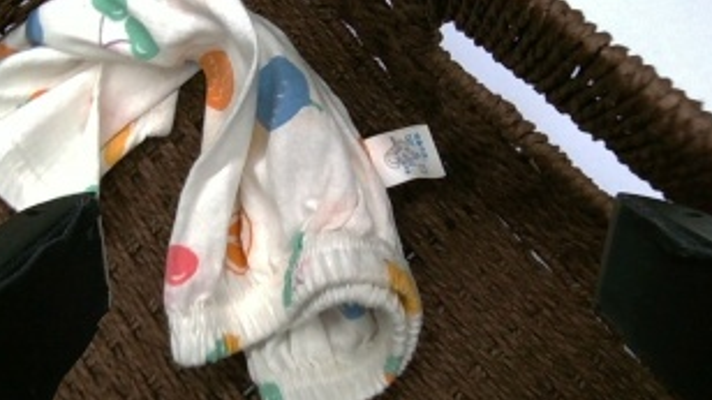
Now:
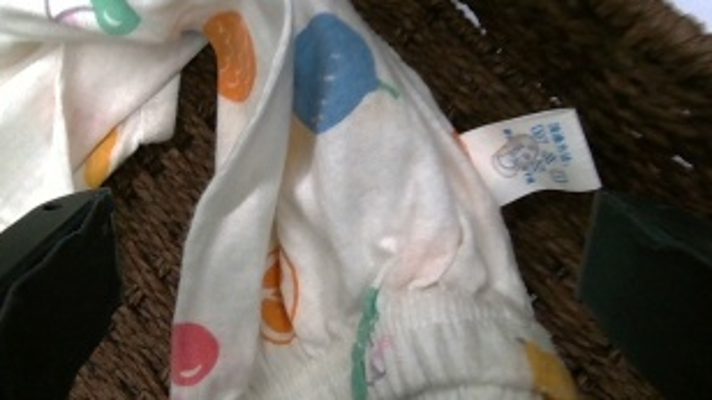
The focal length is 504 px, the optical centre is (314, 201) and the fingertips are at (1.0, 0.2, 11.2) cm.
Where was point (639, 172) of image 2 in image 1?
[476, 170]
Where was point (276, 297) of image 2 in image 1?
[237, 242]
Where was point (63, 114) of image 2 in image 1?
[97, 110]
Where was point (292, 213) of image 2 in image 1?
[251, 184]
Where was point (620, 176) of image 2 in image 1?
[469, 175]
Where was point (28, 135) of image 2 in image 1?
[69, 123]
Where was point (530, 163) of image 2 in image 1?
[406, 159]
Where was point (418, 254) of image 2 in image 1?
[329, 209]
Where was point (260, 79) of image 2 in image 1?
[235, 95]
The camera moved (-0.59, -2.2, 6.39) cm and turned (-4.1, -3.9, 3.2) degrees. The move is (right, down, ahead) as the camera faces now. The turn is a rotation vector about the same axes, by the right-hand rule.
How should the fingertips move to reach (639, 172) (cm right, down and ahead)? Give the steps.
In image 1: (476, 170)
Lens distortion: small
Corrected for the turn = (476, 170) rotated by (4.1, 3.9, -3.2) degrees = (513, 122)
Parallax in x = 513 − 639 = -126 px
Pixels from centre = 513 − 314 = 199 px
Depth = (focal length × move right − pixels from centre × move ahead) ÷ parallax = (504 × (-0.59) − 199 × 6.39) ÷ (-126) = (-297.36 − 1271.61) ÷ (-126) = -1568.97 ÷ (-126) = 12.5 cm
Right of the camera = (x − centre x) × depth ÷ focal length = (639 − 314) × 12.5 ÷ 504 = 8.1 cm
Down from the camera = (y − centre y) × depth ÷ focal length = (172 − 201) × 12.5 ÷ 504 = -0.7 cm
Offset = (right, down, depth) − fingertips = (8.1, -0.7, 12.5) − (1.0, 0.2, 11.2) = (7.1, -0.9, 1.3) cm
If I closed now, would that point be between the fingertips? no
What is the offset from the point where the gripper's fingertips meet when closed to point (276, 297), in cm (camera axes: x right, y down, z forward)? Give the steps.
In image 1: (237, 242)
Lens distortion: small
Corrected for the turn = (237, 242) rotated by (4.1, 3.9, -3.2) degrees = (273, 209)
Parallax in y = 209 − 297 = -88 px
Pixels from centre = 209 − 201 = 8 px
Depth = (focal length × move down − pixels from centre × move ahead) ÷ parallax = (504 × (-2.2) − 8 × 6.39) ÷ (-88) = (-1108.8 − 51.12) ÷ (-88) = -1159.92 ÷ (-88) = 13.2 cm
Right of the camera = (x − centre x) × depth ÷ focal length = (276 − 314) × 13.2 ÷ 504 = -1.0 cm
Down from the camera = (y − centre y) × depth ÷ focal length = (297 − 201) × 13.2 ÷ 504 = 2.5 cm
Offset = (right, down, depth) − fingertips = (-1.0, 2.5, 13.2) − (1.0, 0.2, 11.2) = (-2.0, 2.3, 2.0) cm
If I closed now, would that point be between the fingertips? no
